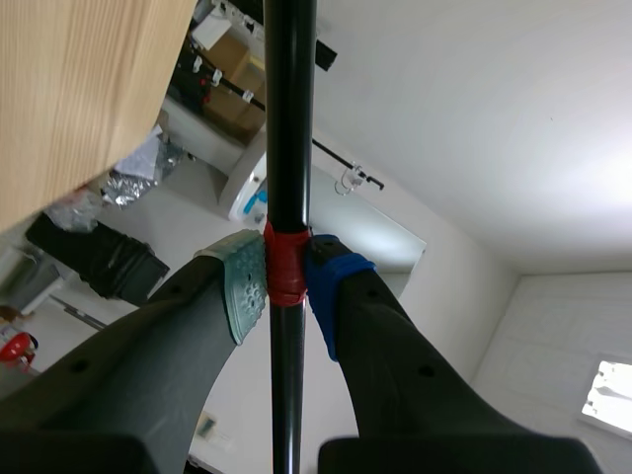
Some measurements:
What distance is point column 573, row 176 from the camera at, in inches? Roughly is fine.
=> About 63 in
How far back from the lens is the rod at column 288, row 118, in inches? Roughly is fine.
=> About 4 in
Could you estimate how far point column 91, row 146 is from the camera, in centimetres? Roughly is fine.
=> About 34 cm
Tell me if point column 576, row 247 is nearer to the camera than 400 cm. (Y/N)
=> Y
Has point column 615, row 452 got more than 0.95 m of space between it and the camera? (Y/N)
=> Y
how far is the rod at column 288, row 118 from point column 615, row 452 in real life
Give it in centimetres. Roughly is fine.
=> About 205 cm
